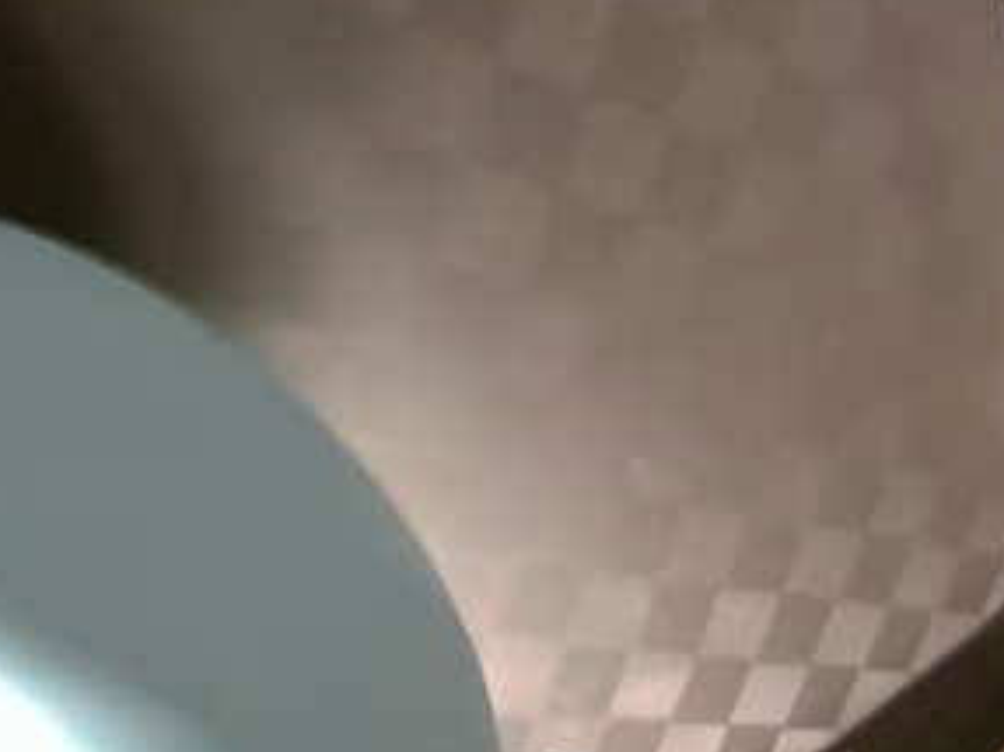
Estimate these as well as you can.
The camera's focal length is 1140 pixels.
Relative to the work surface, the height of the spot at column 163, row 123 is 0.0 centimetres.
